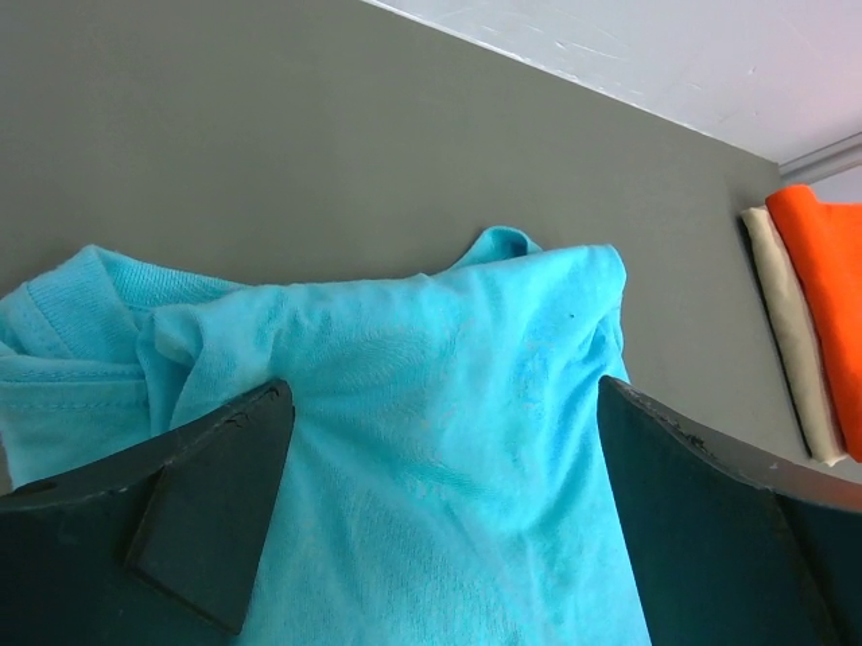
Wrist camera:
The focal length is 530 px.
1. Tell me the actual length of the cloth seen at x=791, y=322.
9 inches
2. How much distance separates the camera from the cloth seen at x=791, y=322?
18 inches
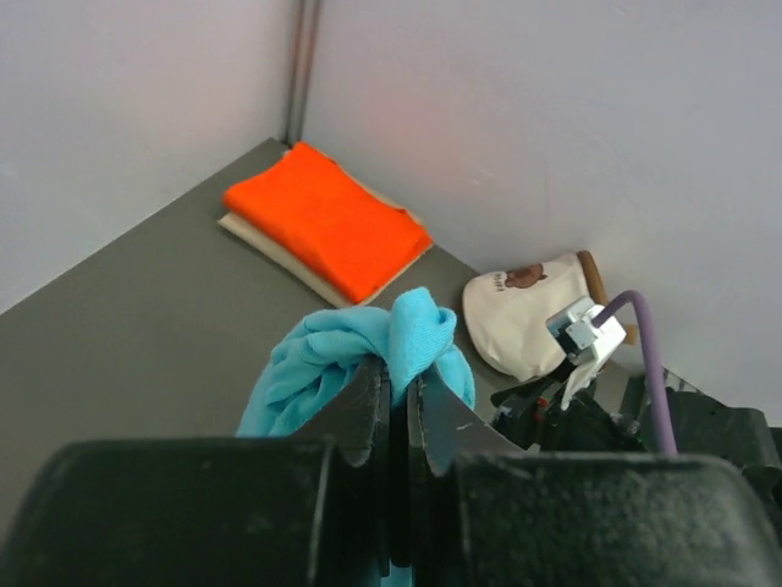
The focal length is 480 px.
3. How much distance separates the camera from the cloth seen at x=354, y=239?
26 inches
